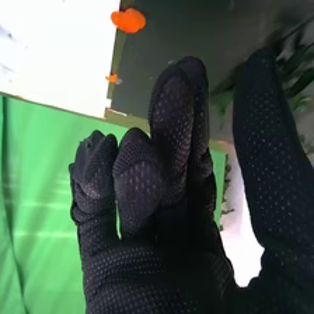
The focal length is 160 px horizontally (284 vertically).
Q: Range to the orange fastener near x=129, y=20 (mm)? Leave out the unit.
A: 99
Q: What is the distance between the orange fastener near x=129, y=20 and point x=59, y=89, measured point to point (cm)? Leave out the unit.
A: 18.9
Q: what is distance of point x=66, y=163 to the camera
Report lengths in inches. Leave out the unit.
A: 42.2
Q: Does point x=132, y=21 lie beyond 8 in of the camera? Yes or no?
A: no
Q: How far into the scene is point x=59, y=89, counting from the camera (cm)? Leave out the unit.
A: 23.6
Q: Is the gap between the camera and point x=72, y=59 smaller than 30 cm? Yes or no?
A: yes
